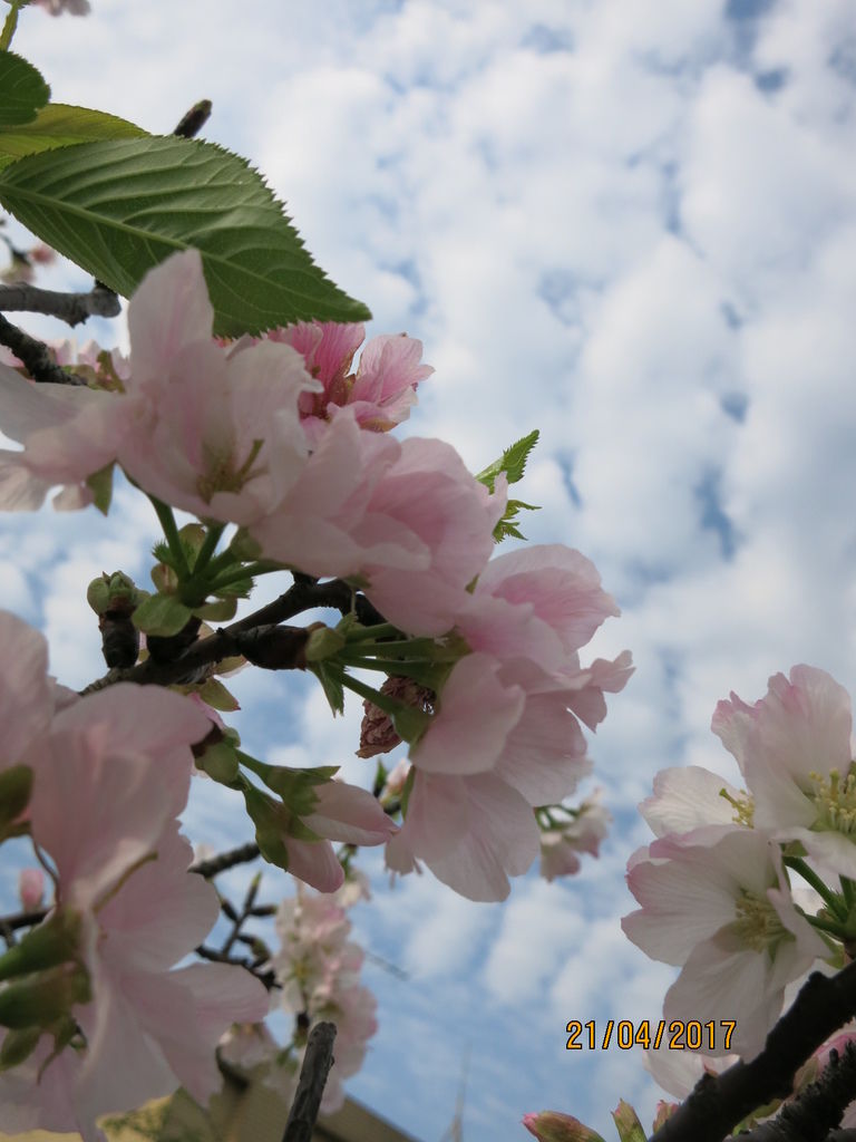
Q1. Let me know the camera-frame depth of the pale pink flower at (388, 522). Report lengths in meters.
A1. Depth: 0.215 meters.

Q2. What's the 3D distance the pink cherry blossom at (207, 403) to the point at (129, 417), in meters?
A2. Roughly 0.011 meters in a straight line.

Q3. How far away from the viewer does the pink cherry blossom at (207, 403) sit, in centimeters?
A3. Depth: 21.4 centimeters.

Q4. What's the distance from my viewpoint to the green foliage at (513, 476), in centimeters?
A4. It's about 28.6 centimeters away.

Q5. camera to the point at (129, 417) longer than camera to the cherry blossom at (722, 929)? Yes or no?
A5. no

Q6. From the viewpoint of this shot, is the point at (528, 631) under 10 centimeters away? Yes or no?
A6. no

